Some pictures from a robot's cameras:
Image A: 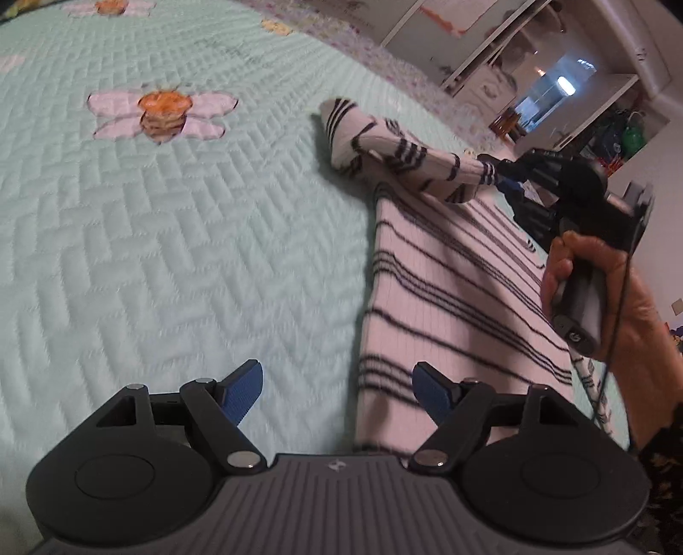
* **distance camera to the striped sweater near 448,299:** 26.4 cm
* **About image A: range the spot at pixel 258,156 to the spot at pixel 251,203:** 5.9 cm
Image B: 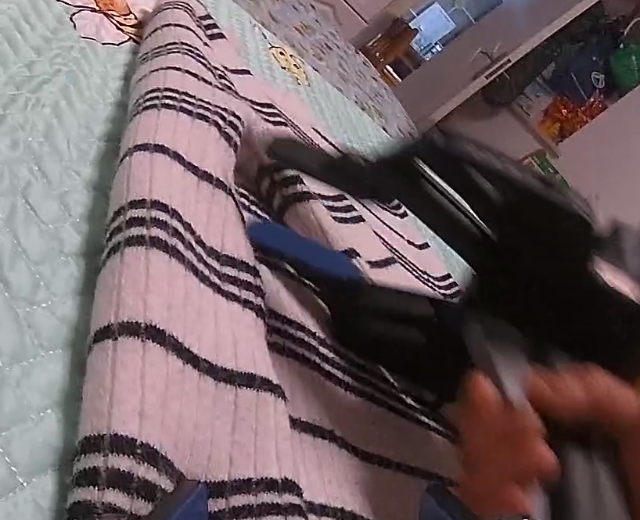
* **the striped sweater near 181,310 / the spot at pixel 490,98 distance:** 297.1 cm
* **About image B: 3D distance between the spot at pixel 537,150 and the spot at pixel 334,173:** 249.2 cm
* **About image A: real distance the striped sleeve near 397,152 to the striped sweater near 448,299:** 14.0 cm
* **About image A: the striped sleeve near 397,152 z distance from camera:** 26.7 cm
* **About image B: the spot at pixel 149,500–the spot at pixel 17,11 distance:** 27.4 cm
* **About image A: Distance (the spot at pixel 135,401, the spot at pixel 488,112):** 261.2 cm
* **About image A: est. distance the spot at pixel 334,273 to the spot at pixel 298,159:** 12.2 cm
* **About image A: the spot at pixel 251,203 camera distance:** 21.0 cm
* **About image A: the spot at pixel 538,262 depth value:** 51.3 cm
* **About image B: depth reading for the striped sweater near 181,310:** 17.2 cm
